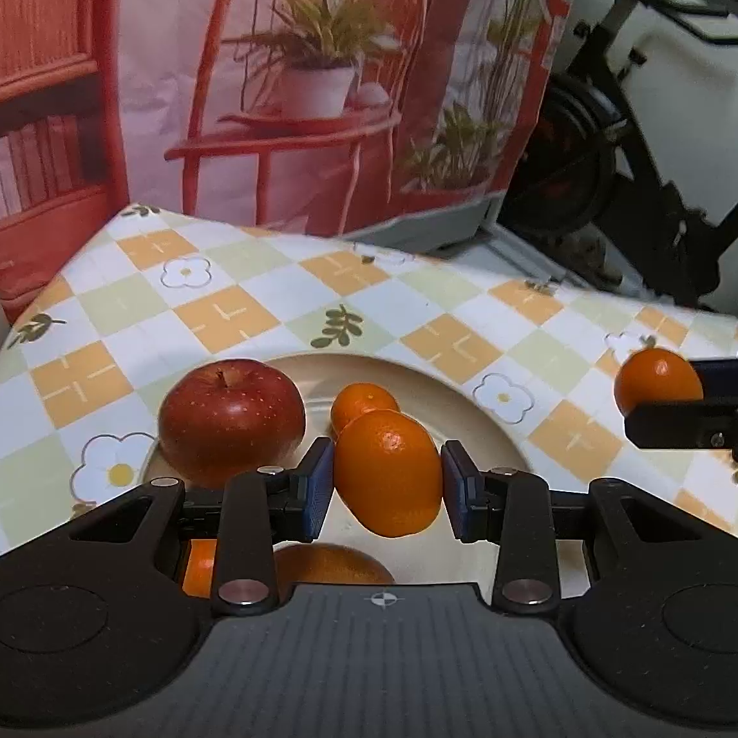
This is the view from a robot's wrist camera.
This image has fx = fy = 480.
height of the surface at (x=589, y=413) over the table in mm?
roughly 0 mm

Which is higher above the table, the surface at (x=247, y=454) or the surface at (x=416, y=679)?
the surface at (x=416, y=679)

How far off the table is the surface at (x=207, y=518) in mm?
roughly 123 mm

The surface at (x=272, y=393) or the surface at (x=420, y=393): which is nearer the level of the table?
the surface at (x=420, y=393)

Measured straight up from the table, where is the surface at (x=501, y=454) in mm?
roughly 20 mm

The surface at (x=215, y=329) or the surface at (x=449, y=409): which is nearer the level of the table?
the surface at (x=215, y=329)

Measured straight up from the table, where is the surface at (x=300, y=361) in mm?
roughly 26 mm

